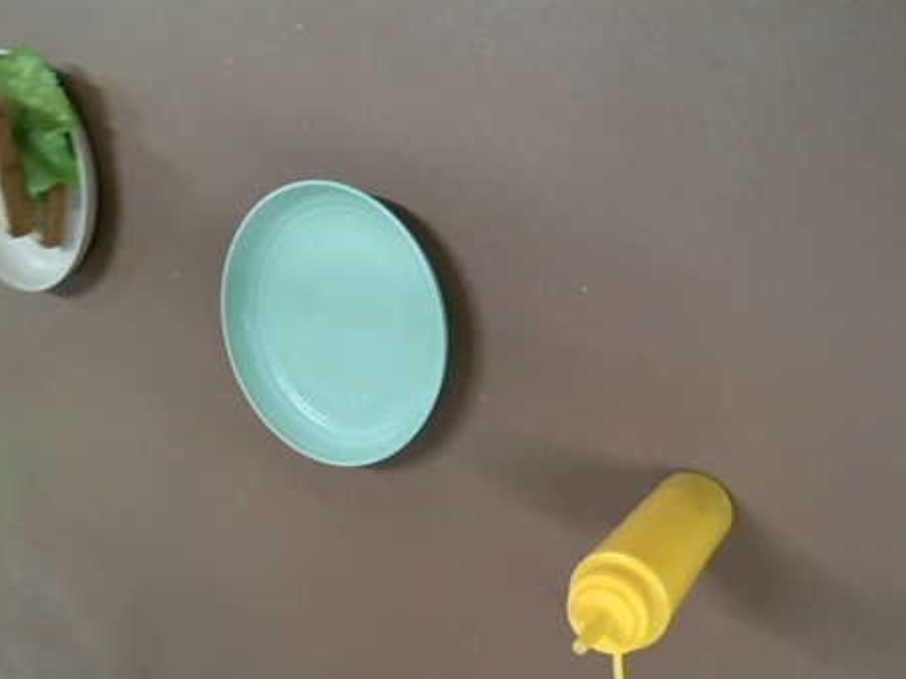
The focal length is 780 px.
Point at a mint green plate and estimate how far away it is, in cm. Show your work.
Pixel: (334, 316)
Edges: (333, 183), (333, 465)
Apparent size = 465 - 183 = 282 px
True size ~ 19.7 cm
Distance from the camera = focal length * true size / apparent size = 780 * 19.7 / 282 = 54.5 cm
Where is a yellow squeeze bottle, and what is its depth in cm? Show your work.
Pixel: (627, 587)
Edges: (572, 583), (670, 618)
Apparent size = sqrt((670 - 572)**2 + (618 - 583)**2) = 104 px
True size ~ 4.5 cm
Distance from the camera = focal length * true size / apparent size = 780 * 4.5 / 104 = 33.8 cm
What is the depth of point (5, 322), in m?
0.778
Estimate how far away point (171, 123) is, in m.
0.599
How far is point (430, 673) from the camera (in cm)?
60.6
